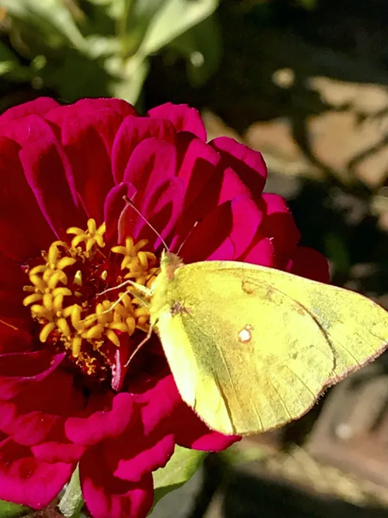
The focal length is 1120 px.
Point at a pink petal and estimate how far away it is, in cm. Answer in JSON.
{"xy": [93, 162], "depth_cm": 14.8}
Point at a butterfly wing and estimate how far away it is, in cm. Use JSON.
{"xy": [262, 342], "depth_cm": 14.8}
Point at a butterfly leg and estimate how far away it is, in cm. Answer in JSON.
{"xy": [140, 345], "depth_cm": 14.4}
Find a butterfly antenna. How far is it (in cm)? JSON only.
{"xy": [145, 221], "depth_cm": 15.0}
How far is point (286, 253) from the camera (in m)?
0.149
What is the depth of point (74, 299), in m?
0.149
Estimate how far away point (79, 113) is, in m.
0.145
